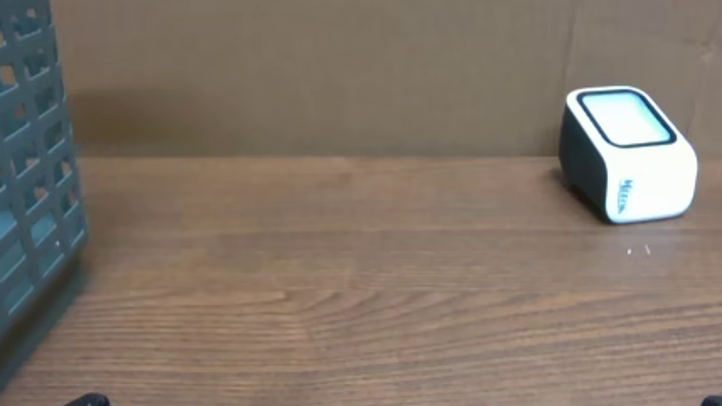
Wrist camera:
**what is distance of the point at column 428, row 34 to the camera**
0.571 metres

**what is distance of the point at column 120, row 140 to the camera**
0.663 metres

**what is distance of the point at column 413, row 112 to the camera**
0.611 metres

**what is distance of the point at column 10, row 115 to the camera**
0.316 metres

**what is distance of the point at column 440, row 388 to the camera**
0.313 metres

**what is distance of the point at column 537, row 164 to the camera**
0.587 metres

